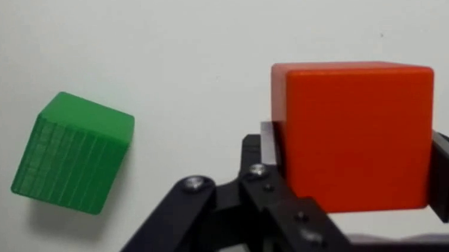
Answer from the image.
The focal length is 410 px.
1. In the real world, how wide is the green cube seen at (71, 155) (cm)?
About 4.9 centimetres.
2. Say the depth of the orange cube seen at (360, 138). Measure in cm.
Close to 14.1 centimetres.
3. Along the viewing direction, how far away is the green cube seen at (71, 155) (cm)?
Maybe 22.2 centimetres.
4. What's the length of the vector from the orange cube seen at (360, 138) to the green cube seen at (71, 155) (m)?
Close to 0.161 metres.
